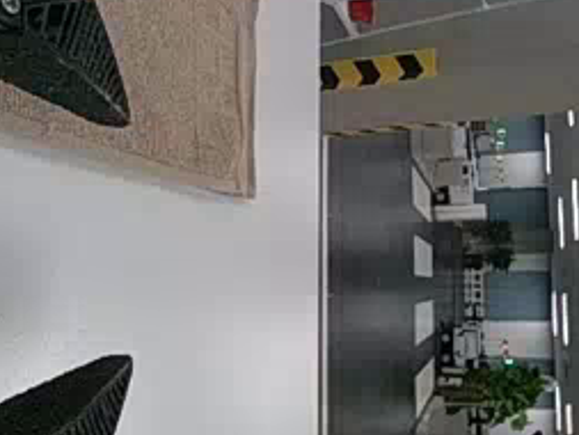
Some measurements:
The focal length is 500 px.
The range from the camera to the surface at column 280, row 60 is 54.8 cm.
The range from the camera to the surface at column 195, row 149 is 37.9 cm.
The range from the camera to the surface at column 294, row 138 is 56.9 cm.
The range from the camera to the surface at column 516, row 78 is 217.6 cm.
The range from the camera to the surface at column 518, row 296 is 957.2 cm.
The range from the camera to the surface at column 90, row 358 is 29.9 cm.
